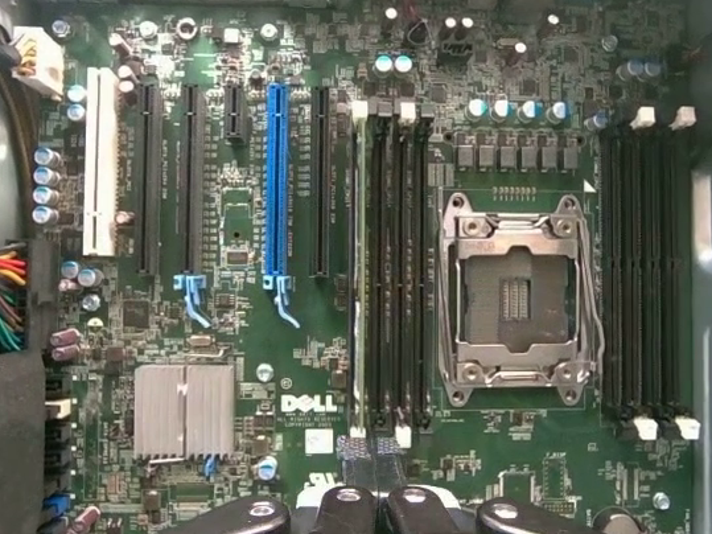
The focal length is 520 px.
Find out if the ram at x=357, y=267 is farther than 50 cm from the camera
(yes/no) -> no
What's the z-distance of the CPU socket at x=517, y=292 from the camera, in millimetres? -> about 256 mm
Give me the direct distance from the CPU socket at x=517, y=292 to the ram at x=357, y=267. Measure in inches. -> about 3.1 in
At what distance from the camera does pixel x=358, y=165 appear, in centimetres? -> about 24.3 cm
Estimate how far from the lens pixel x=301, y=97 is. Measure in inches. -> about 10.0 in
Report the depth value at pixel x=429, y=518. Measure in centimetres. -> about 8.6 cm
